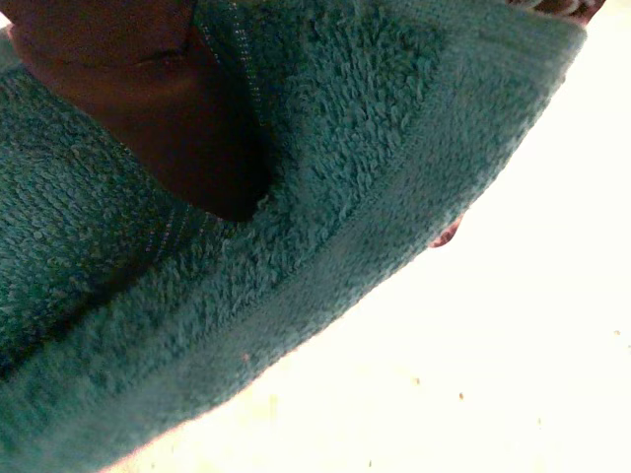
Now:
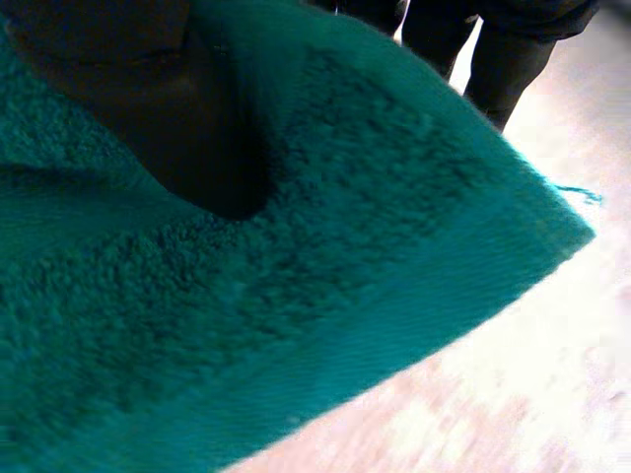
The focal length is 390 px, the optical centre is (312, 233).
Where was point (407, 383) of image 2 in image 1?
[507, 442]
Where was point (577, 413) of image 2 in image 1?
out of view
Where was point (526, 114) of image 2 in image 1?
out of view
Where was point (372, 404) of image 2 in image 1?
[468, 458]
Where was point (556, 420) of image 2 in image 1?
out of view
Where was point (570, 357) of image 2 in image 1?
out of view
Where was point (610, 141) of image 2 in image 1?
out of view
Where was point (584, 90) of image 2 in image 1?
out of view
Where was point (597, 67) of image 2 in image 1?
out of view
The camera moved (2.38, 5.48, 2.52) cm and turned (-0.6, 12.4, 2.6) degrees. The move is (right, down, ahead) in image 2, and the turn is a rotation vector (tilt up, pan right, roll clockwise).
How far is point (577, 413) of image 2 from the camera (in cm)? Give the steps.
Match in image 1: out of view, so can't triangulate
Estimated depth ~ 55.6 cm
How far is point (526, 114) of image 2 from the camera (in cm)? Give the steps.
Match in image 1: out of view, so can't triangulate
Estimated depth ~ 81.8 cm
